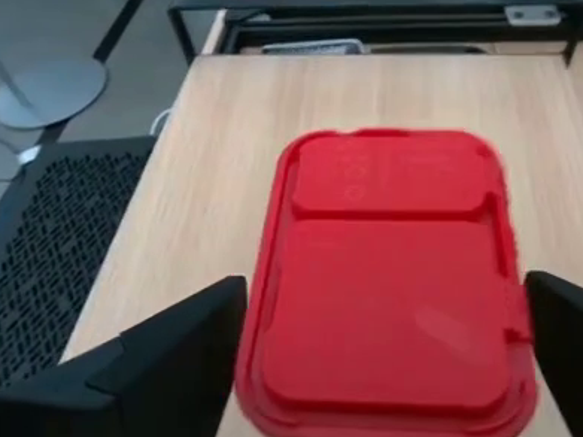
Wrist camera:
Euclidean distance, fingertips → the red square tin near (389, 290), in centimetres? 2.8 centimetres in a straight line.
